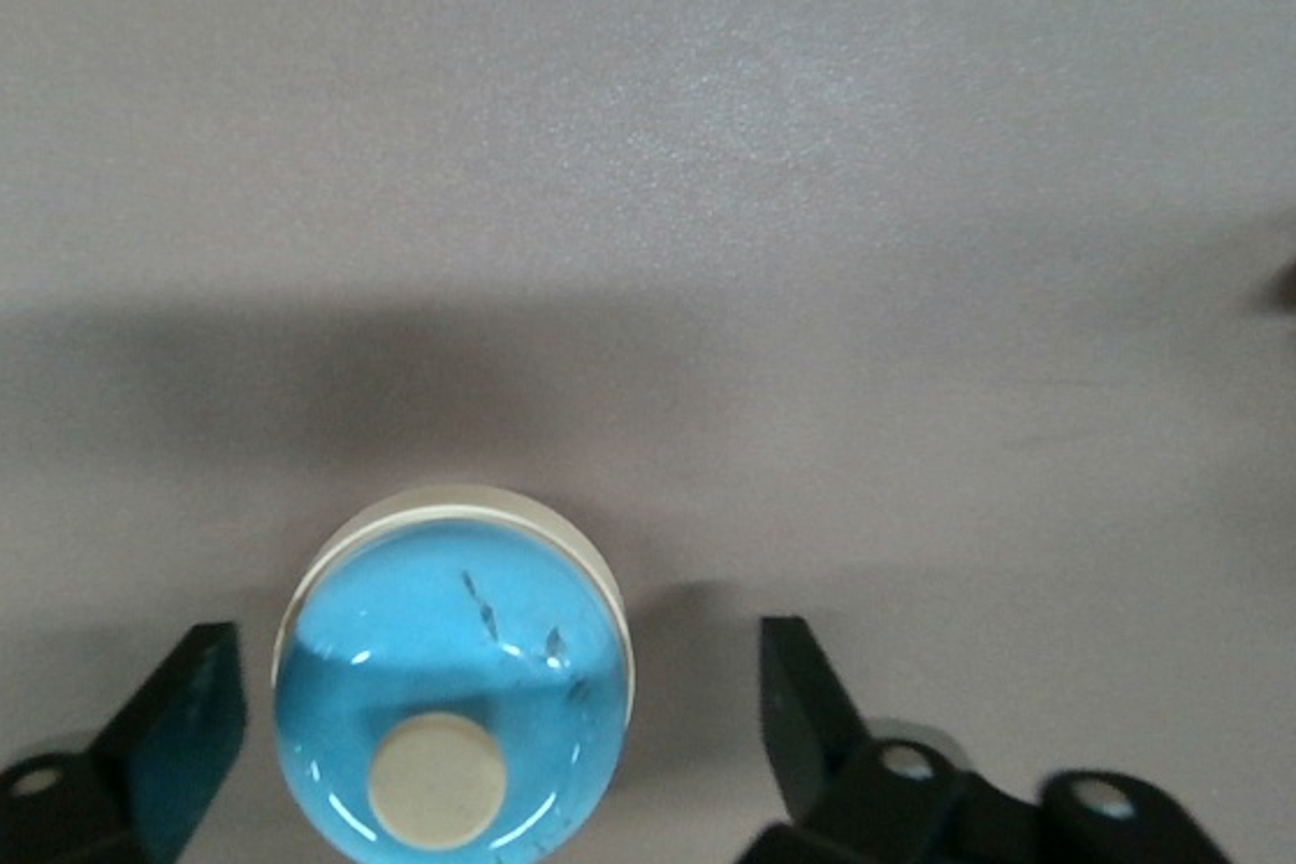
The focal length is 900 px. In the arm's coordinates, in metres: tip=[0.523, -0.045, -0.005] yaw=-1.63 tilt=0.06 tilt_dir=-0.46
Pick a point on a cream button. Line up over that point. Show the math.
Cream button: pixel (439, 784)
Spot straight below the gripper: (500, 637)
Gap right in the picture ≈ -0.007 m
Gap up in the picture ≈ -0.002 m
Picture right, in the arm's axes = (cos(yaw), sin(yaw)) = (cos(-1.63), sin(-1.63)) = (-0.059, -0.998)
Picture up, in the arm's axes = (-sin(yaw), cos(yaw)) = (0.998, -0.059)
Move = gap right × picture right + gap up × picture up = -0.007 × (-0.059, -0.998) + (-0.002) × (0.998, -0.059) = (-0.002, 0.007) m
Target = tip + move = (0.523, -0.045) + (-0.002, 0.007) = (0.521, -0.038) m
Distance to move = √((-0.002)² + 0.007²) = 0.007 m
Lined up before the move (within 0.02 m)? 0.007 < 0.02, so yes
